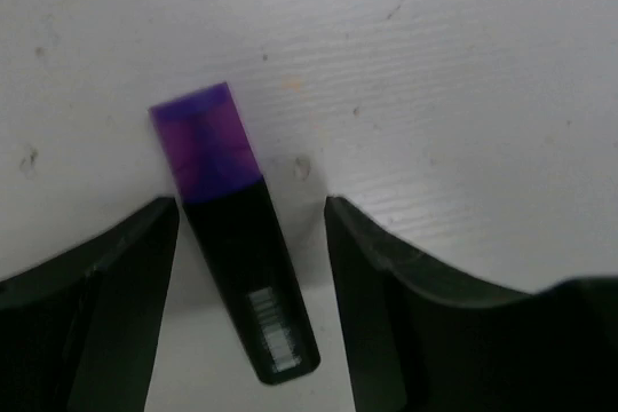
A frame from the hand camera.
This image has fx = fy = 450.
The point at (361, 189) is 0.0 in above the tabletop.
